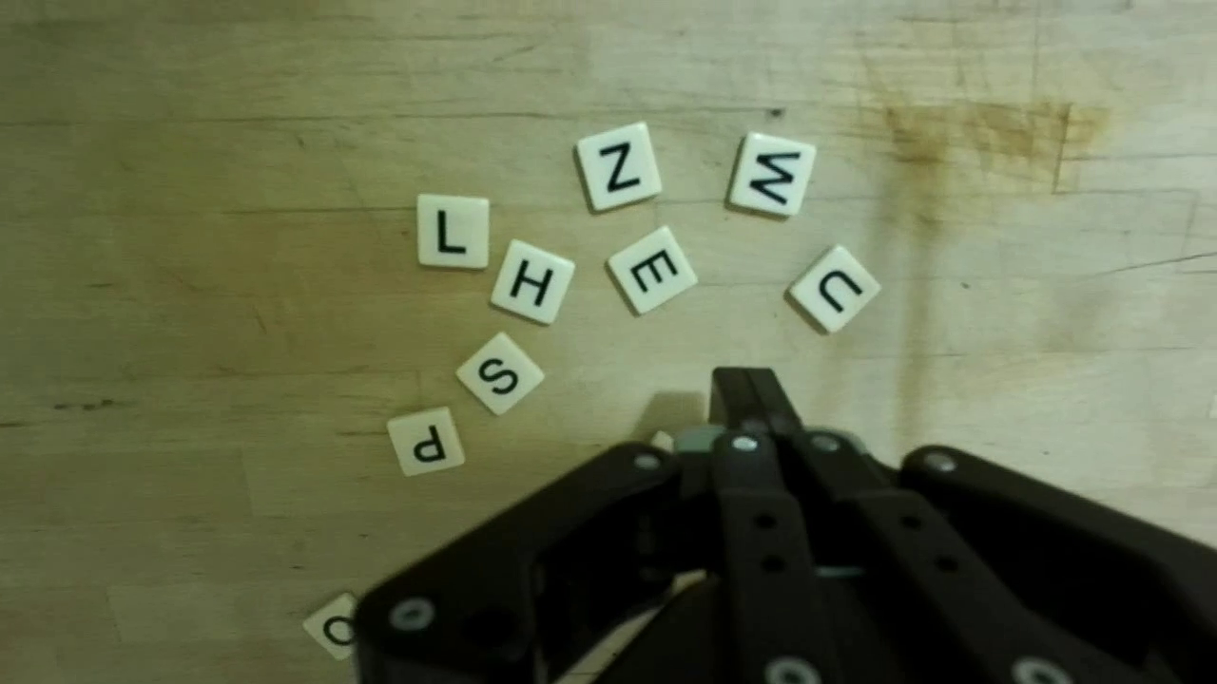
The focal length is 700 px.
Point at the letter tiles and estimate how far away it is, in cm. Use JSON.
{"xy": [652, 270], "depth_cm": 19.1}
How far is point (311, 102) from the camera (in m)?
0.178
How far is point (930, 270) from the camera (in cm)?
19.6
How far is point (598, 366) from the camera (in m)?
0.203
